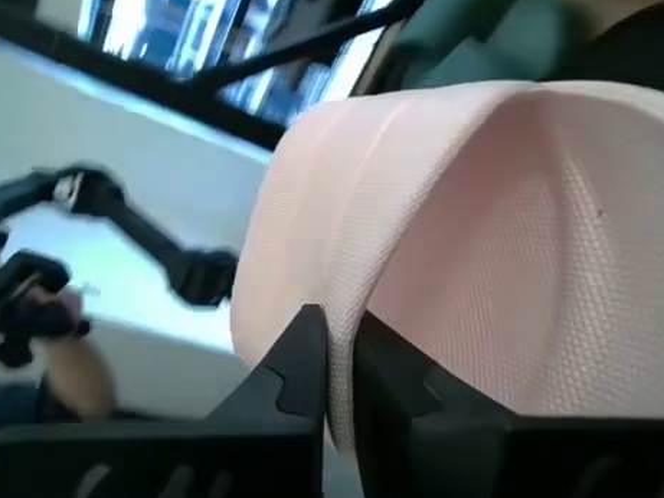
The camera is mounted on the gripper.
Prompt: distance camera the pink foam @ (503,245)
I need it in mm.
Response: 166 mm, roughly.

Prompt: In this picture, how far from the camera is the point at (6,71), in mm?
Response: It's about 2872 mm away.

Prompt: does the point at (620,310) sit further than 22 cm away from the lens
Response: No

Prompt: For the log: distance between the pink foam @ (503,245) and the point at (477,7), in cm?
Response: Somewhere around 32.2 cm.

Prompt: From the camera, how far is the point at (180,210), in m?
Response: It's about 3.437 m away.

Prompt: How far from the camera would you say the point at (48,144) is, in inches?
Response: About 120.7 in.

